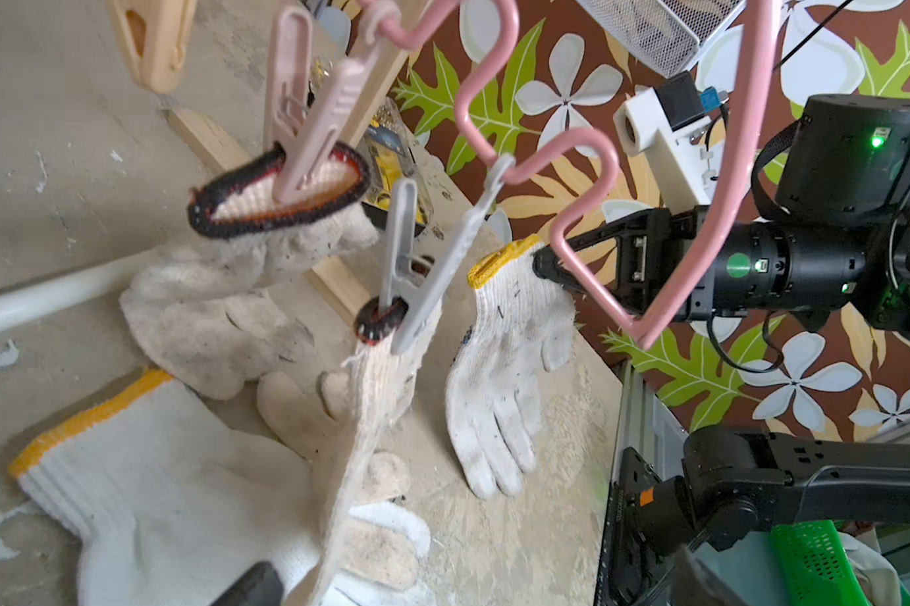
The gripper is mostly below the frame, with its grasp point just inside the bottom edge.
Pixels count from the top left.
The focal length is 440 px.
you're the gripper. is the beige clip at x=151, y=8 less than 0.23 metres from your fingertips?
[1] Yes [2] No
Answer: [1]
